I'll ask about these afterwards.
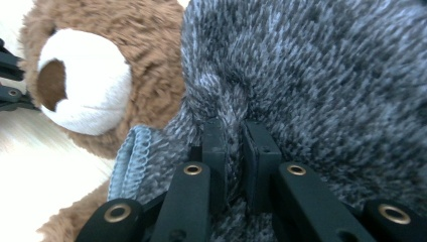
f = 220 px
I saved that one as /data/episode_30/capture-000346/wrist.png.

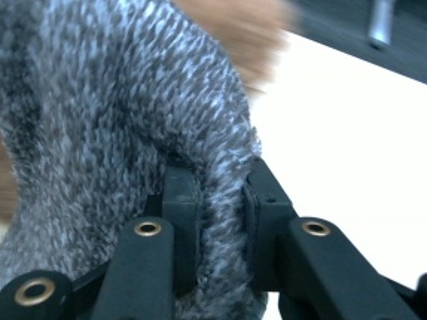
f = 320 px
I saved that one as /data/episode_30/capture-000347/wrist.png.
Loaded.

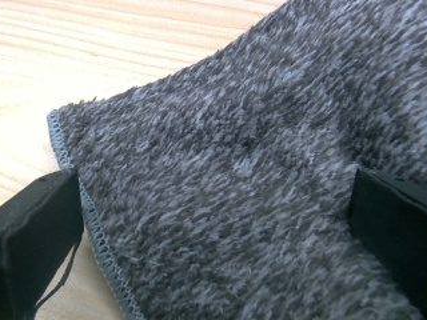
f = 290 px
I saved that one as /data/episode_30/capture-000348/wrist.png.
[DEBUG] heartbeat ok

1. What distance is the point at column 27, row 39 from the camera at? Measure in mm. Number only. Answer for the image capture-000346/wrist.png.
141
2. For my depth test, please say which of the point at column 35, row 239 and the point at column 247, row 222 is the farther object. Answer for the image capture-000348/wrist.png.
point at column 247, row 222
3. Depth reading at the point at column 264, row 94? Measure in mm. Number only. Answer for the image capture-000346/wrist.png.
98
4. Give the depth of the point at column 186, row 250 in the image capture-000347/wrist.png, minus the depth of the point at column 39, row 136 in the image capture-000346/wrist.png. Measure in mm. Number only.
-122
